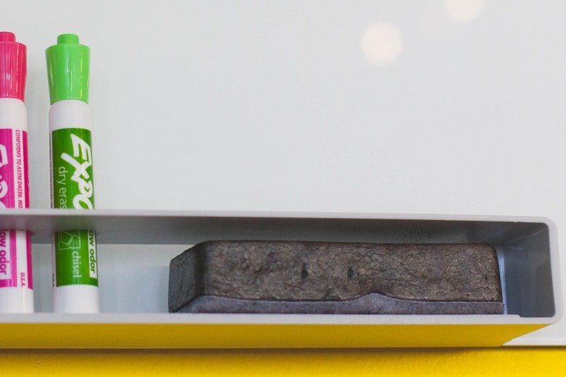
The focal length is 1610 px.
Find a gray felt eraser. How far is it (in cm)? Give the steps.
Location: (338, 279)
Endpoints: (172, 276), (500, 279)
Size in pixels = √((500 − 172)² + (279 − 276)²) = 328 px
Actual size ≈ 13.7 cm
Depth = focal length × actual size / size in pixels = 1610 × 13.7 / 328 = 67.2 cm
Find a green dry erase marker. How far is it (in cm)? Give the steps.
Location: (73, 172)
Endpoints: (67, 33), (76, 309)
Size in pixels = √((76 − 67)² + (309 − 33)²) = 276 px
Actual size ≈ 11.9 cm
Depth = focal length × actual size / size in pixels = 1610 × 11.9 / 276 = 69.4 cm
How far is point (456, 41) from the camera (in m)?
0.79
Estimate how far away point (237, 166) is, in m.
0.75
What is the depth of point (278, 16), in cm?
77.5
